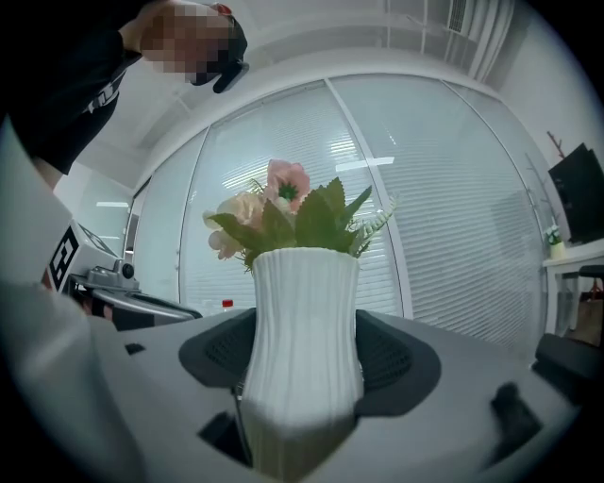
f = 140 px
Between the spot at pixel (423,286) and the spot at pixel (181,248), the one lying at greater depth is the spot at pixel (181,248).
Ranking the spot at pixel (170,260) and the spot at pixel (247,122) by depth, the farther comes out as the spot at pixel (247,122).
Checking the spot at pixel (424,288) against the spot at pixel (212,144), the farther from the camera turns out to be the spot at pixel (212,144).
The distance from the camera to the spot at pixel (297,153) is 0.659 m.
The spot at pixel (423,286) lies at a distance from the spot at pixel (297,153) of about 0.794 m.
